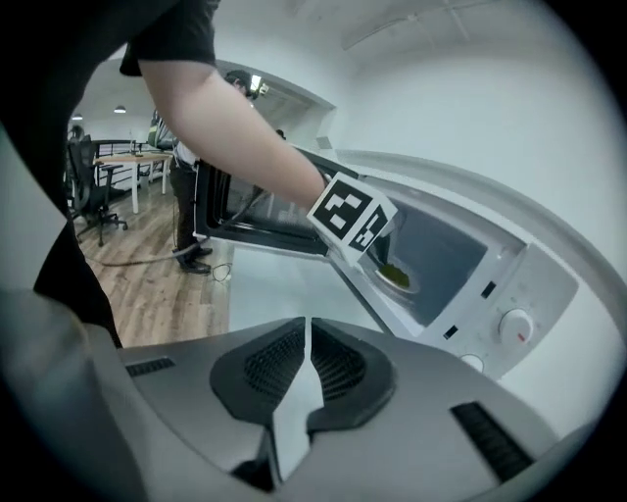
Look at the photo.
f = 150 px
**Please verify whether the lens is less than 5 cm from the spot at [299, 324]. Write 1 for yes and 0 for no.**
0

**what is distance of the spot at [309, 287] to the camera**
The depth is 31.5 cm.

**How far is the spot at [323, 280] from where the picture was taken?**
The camera is 35.4 cm from the spot at [323, 280].

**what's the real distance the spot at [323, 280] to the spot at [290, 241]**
Looks like 13.1 cm.

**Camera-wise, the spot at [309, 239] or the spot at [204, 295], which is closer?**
The spot at [309, 239], I think.

